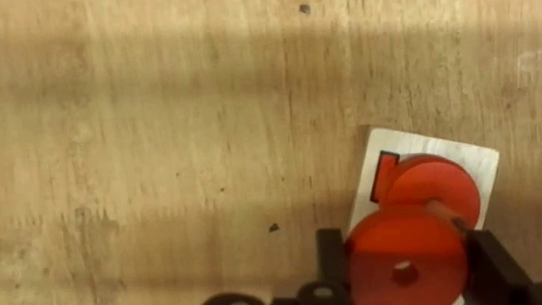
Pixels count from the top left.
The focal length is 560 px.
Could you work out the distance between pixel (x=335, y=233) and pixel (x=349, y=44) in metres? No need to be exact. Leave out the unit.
0.10
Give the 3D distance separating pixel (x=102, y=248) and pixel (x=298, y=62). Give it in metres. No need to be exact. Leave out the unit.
0.12
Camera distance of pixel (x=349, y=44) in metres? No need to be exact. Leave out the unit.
0.23
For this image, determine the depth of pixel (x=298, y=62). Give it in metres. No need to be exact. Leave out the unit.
0.24
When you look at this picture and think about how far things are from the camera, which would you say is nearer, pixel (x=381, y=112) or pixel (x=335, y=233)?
pixel (x=335, y=233)
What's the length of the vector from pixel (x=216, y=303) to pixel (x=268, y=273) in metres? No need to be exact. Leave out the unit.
0.13
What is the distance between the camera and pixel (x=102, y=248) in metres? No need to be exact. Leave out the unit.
0.25
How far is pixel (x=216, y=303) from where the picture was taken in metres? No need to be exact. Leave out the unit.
0.12
